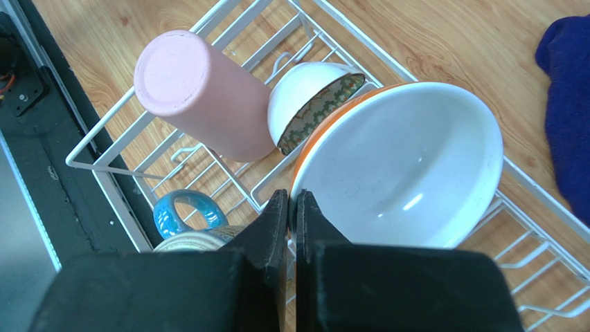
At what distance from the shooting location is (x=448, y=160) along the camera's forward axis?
17.3 centimetres

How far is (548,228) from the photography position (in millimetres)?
273

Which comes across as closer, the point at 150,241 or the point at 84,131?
the point at 150,241

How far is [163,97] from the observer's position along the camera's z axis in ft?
0.64

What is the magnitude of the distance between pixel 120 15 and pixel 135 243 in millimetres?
374

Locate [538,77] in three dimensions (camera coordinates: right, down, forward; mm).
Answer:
(245, -85, 293)

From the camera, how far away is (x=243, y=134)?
0.816 feet

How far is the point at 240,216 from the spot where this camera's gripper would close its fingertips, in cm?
21.9

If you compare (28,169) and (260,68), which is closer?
(260,68)

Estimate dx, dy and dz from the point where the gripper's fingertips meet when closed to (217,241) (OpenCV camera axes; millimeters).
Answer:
(-46, 32, 41)

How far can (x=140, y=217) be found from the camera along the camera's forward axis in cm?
41.4

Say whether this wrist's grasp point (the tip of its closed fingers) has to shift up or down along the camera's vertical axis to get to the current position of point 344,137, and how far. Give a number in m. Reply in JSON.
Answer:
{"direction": "up", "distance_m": 0.032}

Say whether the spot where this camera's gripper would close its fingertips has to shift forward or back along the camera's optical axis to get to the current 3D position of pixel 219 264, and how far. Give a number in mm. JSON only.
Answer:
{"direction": "back", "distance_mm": 116}

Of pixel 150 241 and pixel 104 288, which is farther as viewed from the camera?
pixel 150 241

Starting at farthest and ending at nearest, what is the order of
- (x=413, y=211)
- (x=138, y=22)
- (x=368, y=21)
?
(x=138, y=22) → (x=368, y=21) → (x=413, y=211)

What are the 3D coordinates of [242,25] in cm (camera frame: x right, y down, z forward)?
(-4.5, -12.6, 27.0)

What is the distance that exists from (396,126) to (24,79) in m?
0.58

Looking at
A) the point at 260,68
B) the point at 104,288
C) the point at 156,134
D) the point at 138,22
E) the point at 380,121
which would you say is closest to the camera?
the point at 104,288

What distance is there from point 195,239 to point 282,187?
0.17 m

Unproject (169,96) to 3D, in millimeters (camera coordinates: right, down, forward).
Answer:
(-80, -44, 194)

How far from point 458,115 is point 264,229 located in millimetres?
116

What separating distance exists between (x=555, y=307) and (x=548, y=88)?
0.669 ft

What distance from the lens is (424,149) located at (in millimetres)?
175

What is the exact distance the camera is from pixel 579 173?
0.26 m

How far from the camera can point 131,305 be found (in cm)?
3.1

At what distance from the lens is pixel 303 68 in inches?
9.16

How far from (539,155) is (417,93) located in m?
0.24
